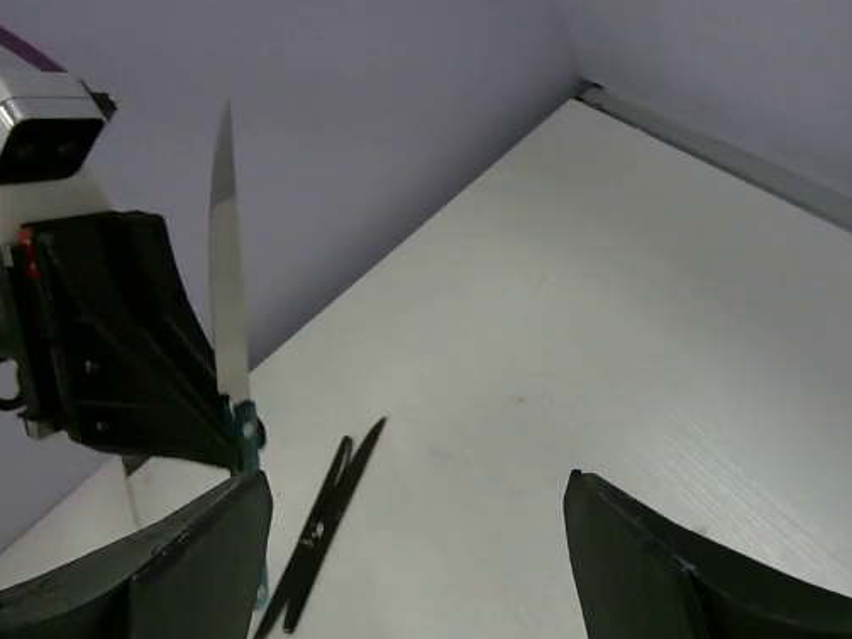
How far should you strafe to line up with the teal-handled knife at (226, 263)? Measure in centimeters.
Close to 7.9 centimeters left.
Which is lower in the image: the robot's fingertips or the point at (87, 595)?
The point at (87, 595) is lower in the image.
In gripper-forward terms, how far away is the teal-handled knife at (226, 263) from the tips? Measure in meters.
Close to 0.138 meters.
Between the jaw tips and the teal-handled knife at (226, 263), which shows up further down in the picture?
In the picture, the jaw tips appear further down.
